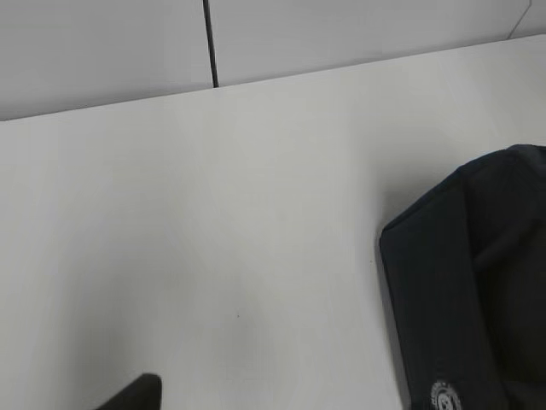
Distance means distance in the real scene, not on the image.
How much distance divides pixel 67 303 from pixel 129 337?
71mm

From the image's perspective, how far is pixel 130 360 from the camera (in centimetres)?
39.4

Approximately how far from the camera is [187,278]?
0.427 m

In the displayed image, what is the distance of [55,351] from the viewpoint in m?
0.396

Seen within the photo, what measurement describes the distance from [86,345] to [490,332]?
13.69 inches

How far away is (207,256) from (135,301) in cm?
8.2

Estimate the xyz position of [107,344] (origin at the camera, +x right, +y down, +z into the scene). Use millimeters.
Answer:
(-159, 143, 399)

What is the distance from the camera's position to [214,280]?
1.402 ft

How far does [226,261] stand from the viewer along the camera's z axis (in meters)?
0.436

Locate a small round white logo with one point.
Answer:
[444, 398]

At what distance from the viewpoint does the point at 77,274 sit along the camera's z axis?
0.424 m

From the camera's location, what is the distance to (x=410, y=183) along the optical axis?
50.5 centimetres

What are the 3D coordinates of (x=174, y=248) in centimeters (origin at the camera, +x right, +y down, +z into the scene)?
(-10.6, 5.8, 43.8)

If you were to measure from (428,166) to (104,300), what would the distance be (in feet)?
1.301

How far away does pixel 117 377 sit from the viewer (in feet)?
1.272

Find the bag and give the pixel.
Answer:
[466,298]
